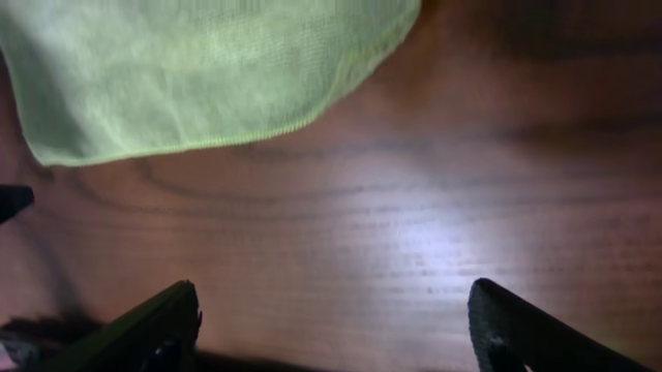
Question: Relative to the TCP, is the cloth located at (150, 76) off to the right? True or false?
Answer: False.

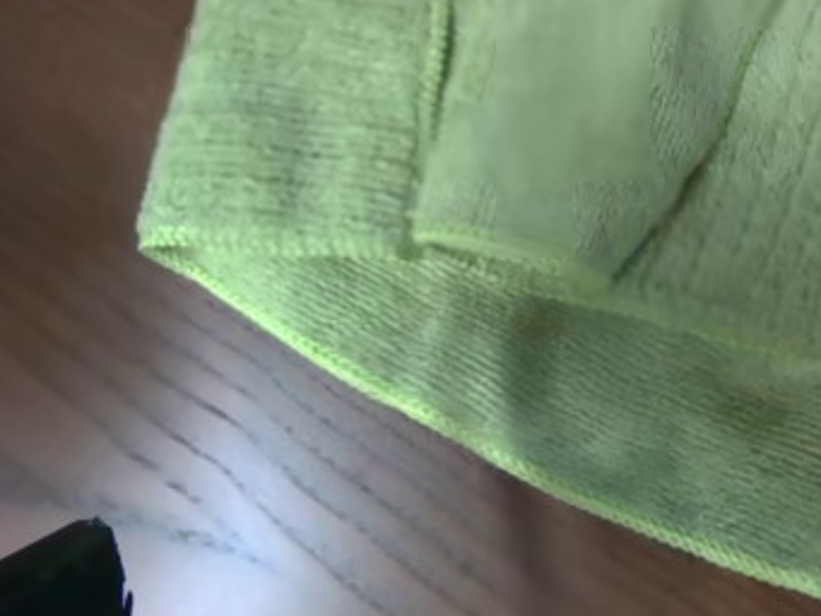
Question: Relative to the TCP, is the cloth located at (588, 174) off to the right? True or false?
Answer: True.

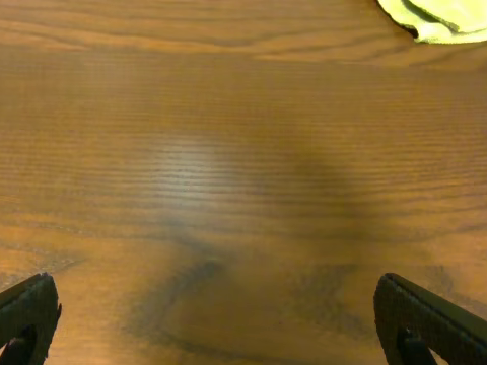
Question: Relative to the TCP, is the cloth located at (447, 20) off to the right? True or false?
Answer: True.

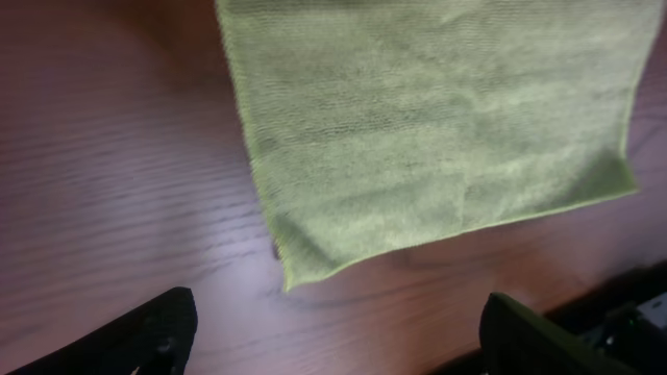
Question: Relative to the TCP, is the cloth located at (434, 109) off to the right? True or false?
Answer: True.

